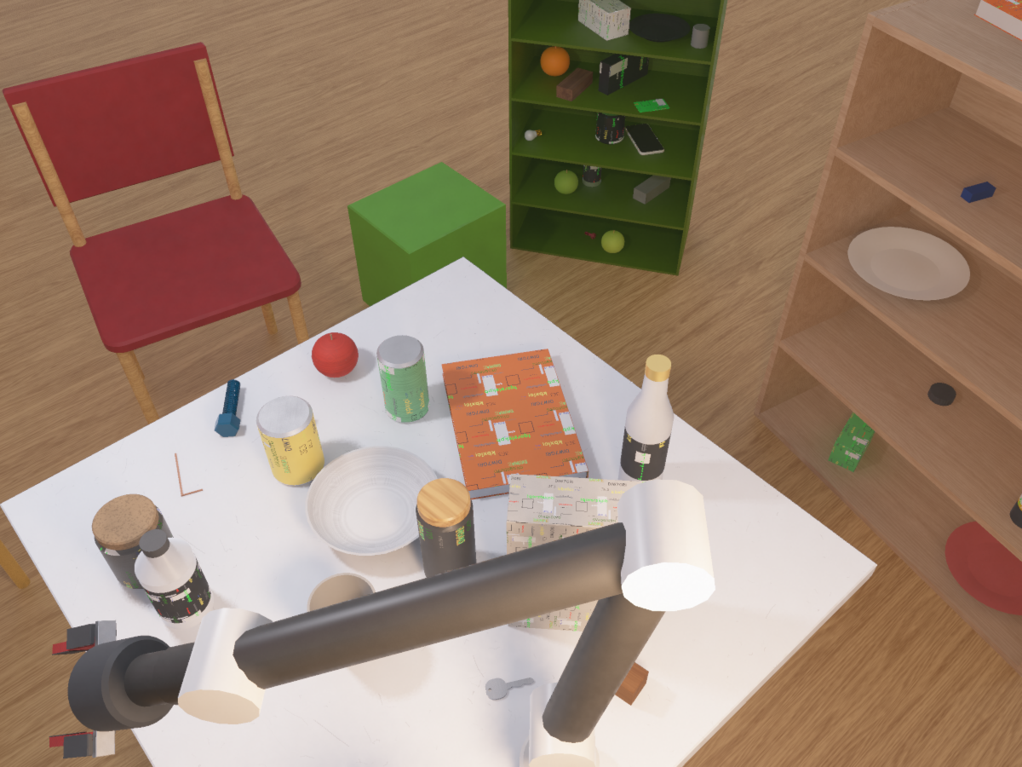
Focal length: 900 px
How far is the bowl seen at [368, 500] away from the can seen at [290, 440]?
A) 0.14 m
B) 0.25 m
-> A
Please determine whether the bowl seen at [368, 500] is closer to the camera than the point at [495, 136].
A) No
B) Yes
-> B
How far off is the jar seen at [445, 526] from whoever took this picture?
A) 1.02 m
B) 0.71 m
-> A
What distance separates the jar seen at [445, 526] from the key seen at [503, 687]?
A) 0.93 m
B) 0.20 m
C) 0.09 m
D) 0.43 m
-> B
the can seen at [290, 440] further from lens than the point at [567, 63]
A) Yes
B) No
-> B
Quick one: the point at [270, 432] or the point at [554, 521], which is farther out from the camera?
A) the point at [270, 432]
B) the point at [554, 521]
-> A
